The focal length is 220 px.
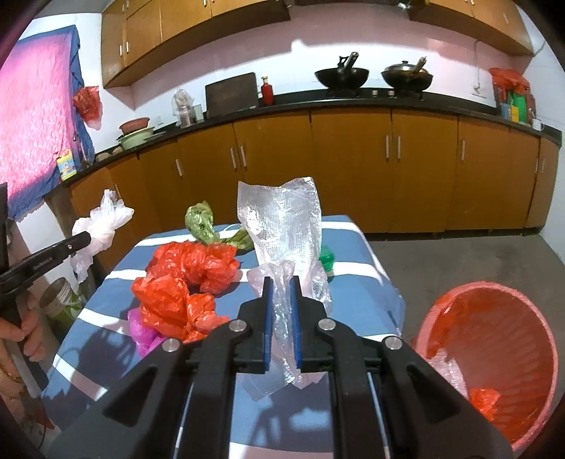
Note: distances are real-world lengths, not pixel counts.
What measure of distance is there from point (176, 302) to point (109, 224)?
147mm

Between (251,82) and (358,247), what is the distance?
4.762 ft

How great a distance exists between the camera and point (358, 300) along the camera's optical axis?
0.26 meters

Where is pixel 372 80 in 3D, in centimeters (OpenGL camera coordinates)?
(61.3, 101.0, -110.8)

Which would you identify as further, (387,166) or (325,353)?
(387,166)

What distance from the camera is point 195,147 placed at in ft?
3.50

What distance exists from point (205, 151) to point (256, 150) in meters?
0.30

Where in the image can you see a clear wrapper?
(283, 218)

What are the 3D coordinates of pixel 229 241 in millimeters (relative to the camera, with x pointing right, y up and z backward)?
(-93, -20, -381)

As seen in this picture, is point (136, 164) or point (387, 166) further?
point (136, 164)

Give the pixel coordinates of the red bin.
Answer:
(494,357)

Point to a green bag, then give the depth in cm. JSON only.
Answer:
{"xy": [201, 222], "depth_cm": 40.1}

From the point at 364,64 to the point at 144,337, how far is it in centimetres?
166.9

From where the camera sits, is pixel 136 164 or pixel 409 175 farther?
pixel 136 164

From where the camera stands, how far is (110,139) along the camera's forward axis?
1.35m

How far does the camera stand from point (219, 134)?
1.00 metres

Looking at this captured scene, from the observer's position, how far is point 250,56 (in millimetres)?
1188

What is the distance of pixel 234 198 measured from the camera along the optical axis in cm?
118.2

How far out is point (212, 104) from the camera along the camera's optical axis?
1.37 m

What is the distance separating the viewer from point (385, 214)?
1.04 meters
